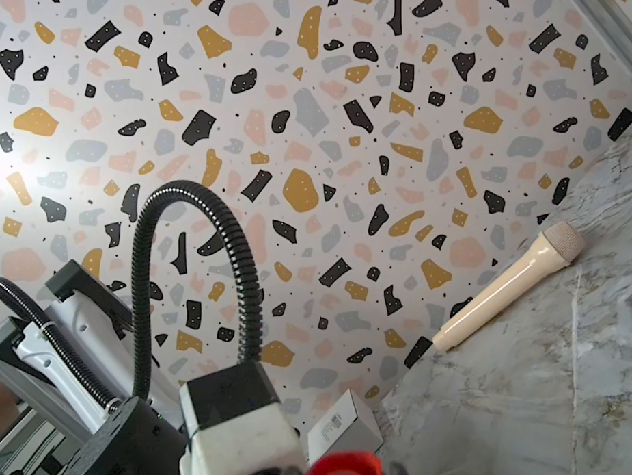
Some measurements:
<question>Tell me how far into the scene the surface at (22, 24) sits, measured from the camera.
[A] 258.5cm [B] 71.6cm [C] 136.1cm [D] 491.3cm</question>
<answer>B</answer>
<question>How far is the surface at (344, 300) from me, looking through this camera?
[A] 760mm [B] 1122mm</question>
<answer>A</answer>
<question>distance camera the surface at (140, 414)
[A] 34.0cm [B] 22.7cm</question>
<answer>B</answer>
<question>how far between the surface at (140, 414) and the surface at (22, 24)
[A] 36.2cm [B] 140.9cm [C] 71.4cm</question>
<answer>C</answer>
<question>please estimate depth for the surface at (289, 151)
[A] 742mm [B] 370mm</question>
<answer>A</answer>
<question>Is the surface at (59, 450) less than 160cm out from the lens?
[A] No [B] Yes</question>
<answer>B</answer>
